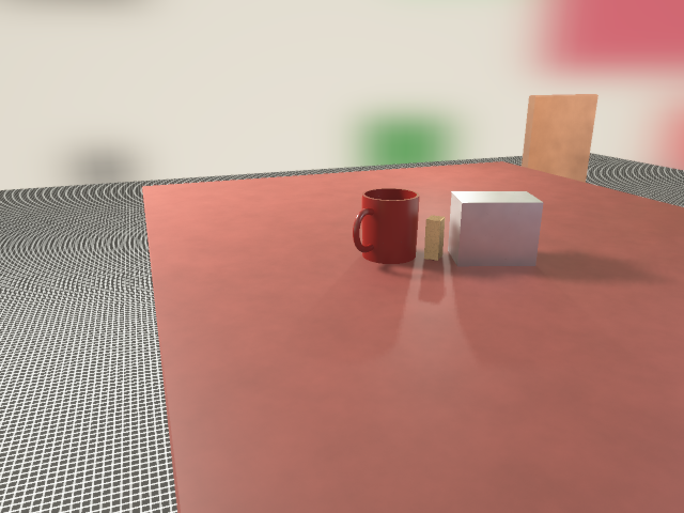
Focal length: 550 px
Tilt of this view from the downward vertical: 71 deg
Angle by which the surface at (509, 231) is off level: 90 deg
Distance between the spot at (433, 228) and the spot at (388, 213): 77mm
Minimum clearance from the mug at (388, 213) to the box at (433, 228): 12mm
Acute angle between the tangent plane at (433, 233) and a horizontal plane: 89 deg
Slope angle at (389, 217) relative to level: 89 deg
